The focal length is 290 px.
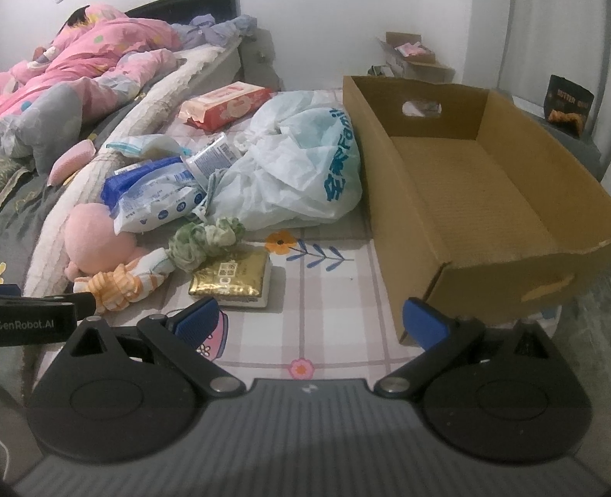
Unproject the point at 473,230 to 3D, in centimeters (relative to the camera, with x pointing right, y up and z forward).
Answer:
(21.1, 2.0, 31.8)

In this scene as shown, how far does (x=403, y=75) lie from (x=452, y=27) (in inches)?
18.40

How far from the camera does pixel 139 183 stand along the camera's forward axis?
0.287m

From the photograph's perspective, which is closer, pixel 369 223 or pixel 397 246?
pixel 397 246

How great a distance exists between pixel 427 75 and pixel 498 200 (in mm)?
1482

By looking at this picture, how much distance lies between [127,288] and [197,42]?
1569 mm

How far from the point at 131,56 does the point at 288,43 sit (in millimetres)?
1093

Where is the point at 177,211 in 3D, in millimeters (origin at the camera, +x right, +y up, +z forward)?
(-148, 42, 308)

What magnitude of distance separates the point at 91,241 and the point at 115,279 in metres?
0.056

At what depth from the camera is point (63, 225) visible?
0.283m

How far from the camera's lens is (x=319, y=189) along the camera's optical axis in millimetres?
267

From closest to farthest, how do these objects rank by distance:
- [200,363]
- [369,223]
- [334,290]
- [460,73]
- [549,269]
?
[200,363]
[549,269]
[334,290]
[369,223]
[460,73]

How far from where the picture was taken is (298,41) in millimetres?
1576

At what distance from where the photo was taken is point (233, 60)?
1.319 meters

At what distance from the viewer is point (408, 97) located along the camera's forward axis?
405 mm

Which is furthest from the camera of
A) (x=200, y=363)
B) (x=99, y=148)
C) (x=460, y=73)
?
(x=460, y=73)

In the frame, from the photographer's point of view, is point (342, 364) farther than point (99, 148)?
No

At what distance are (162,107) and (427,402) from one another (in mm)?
707

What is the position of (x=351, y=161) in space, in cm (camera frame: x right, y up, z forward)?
(4.7, 9.0, 28.5)

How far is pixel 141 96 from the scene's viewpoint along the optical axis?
0.671 meters

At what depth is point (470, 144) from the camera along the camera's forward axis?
17.46 inches

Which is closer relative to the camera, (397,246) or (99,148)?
(397,246)

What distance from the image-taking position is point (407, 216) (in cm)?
20.0
